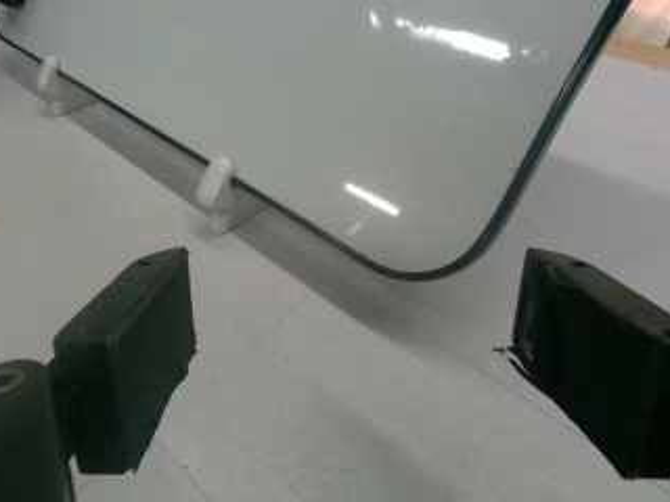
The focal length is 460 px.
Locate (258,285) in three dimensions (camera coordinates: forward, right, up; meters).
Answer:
(0.194, -0.033, -0.015)

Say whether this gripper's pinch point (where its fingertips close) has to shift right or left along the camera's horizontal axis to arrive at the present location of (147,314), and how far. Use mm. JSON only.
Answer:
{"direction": "left", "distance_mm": 34}

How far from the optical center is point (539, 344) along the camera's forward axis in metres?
0.092

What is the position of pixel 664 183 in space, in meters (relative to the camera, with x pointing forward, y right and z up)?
(0.242, 0.170, 0.035)

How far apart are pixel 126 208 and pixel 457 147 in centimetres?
16.5

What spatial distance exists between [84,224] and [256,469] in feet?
0.490

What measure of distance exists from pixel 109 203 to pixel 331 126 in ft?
0.424

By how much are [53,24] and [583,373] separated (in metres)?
0.340

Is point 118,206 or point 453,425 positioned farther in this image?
point 118,206

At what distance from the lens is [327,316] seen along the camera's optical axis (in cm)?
18.3

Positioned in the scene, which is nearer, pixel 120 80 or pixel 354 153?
pixel 354 153

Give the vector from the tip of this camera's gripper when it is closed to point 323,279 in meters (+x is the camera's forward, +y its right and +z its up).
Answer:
(0.083, -0.008, -0.006)

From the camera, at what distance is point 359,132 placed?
0.169 metres

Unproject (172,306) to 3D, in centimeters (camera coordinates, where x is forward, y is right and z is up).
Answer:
(8.6, -3.1, -1.1)

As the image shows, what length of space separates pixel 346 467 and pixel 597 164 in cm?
21.1

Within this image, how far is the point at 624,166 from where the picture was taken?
0.825 feet

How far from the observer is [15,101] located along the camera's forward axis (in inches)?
11.88

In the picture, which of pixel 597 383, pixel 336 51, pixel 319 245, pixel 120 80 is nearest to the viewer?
pixel 597 383

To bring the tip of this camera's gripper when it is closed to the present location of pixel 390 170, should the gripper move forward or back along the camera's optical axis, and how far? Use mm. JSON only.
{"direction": "forward", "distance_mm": 50}

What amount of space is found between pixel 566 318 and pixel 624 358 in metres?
0.013

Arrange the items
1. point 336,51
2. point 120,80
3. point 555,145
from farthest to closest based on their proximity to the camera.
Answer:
point 555,145 > point 120,80 > point 336,51

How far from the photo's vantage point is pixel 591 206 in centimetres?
22.9

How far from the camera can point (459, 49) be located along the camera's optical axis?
0.496 ft

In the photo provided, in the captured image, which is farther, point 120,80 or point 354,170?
point 120,80

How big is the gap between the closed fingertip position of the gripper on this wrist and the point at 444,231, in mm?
54

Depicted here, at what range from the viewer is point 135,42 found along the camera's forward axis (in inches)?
9.25

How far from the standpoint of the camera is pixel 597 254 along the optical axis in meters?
0.207
